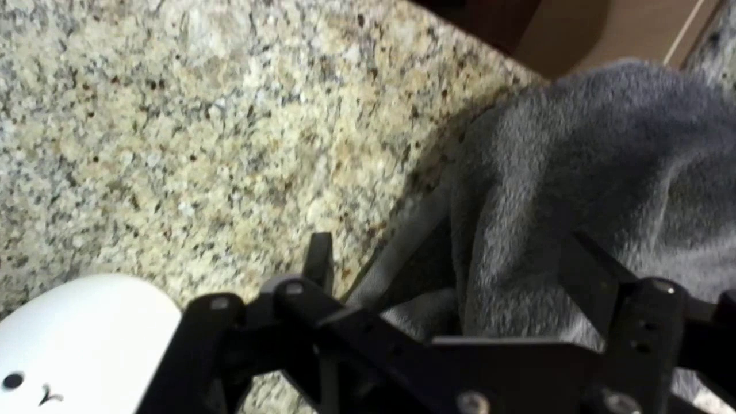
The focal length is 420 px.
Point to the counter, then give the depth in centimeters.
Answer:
(230, 143), 32.6 centimeters

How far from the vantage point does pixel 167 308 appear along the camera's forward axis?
32.6cm

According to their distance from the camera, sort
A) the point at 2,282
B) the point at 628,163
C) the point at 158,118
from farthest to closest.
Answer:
the point at 2,282
the point at 158,118
the point at 628,163

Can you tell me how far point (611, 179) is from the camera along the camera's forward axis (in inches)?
11.48

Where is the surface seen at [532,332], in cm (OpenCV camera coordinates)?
(10.0, 7.7, 26.1)

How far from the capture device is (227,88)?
31.9 centimetres

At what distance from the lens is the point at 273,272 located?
1.131 feet

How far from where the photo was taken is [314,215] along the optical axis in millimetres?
337

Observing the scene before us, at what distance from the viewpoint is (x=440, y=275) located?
1.113 feet

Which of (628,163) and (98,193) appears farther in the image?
(98,193)

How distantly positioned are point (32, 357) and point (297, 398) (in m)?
0.197

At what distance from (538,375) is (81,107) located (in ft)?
1.187

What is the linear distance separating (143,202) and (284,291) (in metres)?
0.271

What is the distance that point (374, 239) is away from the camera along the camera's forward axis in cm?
34.1

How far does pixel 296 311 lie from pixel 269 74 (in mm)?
253

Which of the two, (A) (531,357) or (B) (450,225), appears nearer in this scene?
(A) (531,357)

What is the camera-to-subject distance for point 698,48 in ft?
1.099

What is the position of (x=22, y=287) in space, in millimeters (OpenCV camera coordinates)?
(-284, 65, 344)
